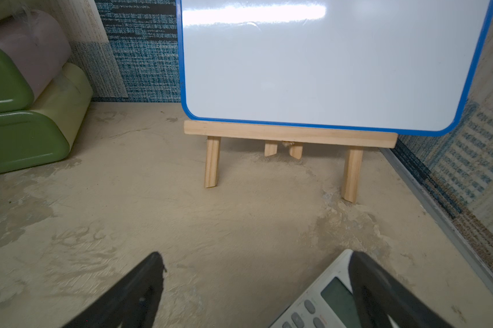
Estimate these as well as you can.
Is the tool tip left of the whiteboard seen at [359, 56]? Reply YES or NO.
YES

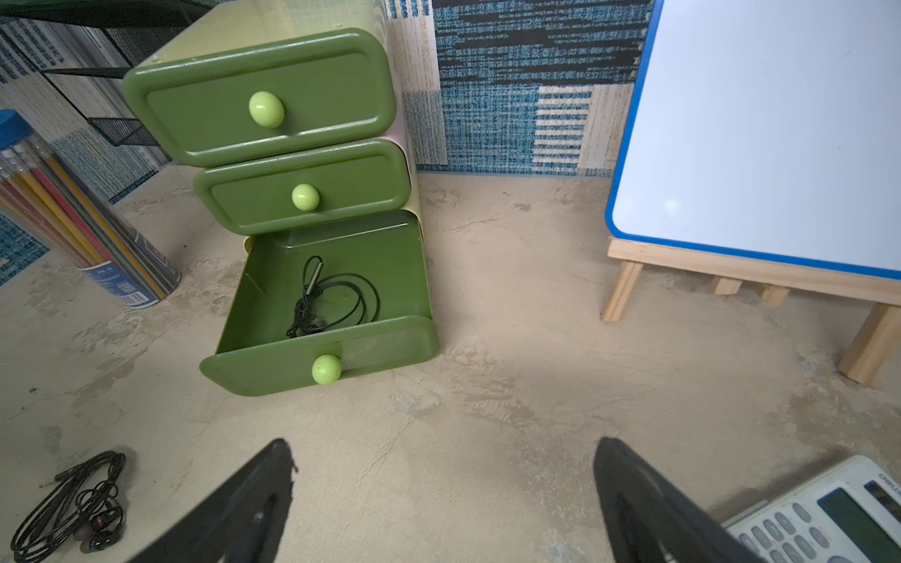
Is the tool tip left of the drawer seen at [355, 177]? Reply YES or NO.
NO

